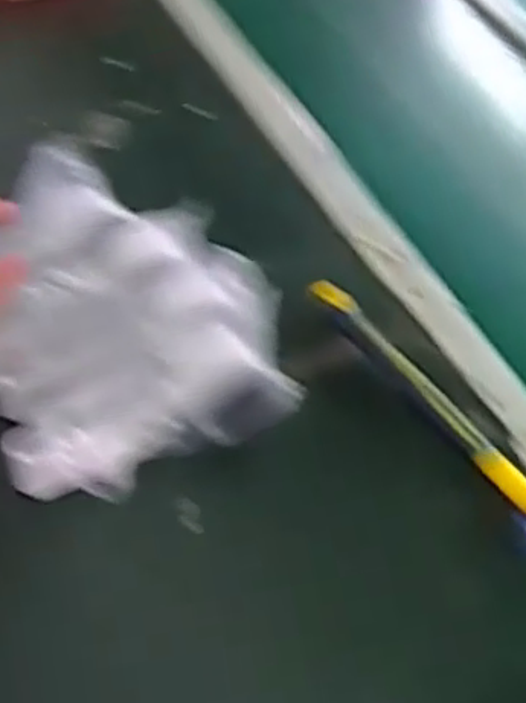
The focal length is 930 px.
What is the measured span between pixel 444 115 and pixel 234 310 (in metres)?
1.363

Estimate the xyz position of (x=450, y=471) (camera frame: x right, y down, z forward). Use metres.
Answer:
(0.121, 0.078, 0.598)

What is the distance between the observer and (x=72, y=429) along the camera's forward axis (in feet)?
1.789

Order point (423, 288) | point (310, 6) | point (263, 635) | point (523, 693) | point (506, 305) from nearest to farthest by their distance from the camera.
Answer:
point (523, 693) → point (263, 635) → point (423, 288) → point (310, 6) → point (506, 305)

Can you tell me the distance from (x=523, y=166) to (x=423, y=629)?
1465 mm

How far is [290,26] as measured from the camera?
6.053 ft

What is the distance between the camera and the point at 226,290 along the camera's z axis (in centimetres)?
60.7

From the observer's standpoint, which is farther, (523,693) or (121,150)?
(121,150)

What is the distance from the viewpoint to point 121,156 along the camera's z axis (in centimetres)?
83.2

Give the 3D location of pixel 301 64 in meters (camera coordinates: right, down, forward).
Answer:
(0.076, -0.569, 1.903)

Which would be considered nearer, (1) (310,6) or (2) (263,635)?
(2) (263,635)

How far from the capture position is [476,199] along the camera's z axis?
1.919m

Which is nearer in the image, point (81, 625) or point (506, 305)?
point (81, 625)

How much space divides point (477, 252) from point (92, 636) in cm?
157.1

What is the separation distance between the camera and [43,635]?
0.567m

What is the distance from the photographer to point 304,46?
6.107 feet

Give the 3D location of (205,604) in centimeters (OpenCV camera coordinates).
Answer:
(-3.6, 15.8, 57.1)

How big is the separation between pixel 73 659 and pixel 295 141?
0.533 meters

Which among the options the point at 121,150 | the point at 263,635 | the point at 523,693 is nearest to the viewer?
the point at 523,693

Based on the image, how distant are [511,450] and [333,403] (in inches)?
4.85

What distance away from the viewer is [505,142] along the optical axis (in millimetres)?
1829

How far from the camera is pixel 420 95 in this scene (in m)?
1.817

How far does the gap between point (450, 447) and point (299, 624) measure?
152 mm
